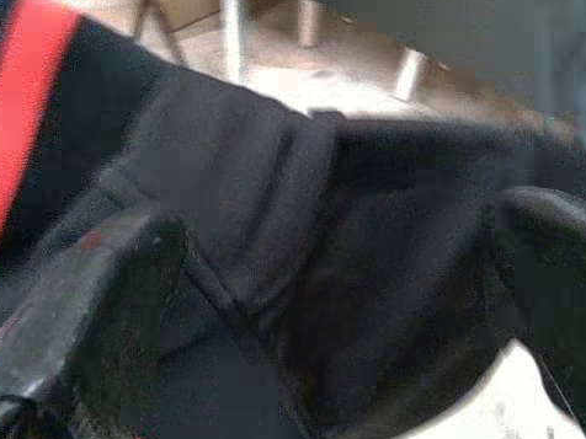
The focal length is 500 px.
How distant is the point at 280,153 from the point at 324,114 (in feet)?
0.048

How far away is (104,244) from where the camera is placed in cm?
7.5

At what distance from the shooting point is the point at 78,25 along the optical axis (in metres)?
0.120

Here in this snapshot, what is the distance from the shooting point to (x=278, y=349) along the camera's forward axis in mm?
125

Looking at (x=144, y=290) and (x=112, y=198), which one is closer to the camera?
(x=144, y=290)

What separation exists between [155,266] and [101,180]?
0.128 ft

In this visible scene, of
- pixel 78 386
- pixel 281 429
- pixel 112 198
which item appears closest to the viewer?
pixel 78 386

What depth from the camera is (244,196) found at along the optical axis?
0.116 metres

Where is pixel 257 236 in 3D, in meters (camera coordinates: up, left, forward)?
(-0.004, 0.008, 0.116)

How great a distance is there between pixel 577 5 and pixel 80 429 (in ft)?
3.902

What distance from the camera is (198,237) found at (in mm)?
113

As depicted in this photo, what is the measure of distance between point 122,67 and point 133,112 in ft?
0.036

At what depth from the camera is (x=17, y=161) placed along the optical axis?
11.6 cm

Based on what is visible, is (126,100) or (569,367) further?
(126,100)

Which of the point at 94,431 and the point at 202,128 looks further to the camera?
the point at 202,128

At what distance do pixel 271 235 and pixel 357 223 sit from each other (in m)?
0.023

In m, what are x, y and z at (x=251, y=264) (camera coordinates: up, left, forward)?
(-0.011, 0.009, 0.115)

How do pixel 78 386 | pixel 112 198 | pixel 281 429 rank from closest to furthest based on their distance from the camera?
pixel 78 386
pixel 112 198
pixel 281 429

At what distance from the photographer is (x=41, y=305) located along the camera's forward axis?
0.064 meters

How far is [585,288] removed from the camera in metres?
0.074

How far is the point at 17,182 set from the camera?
0.116 metres

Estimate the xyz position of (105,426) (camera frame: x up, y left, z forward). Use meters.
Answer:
(-0.028, 0.025, 0.066)
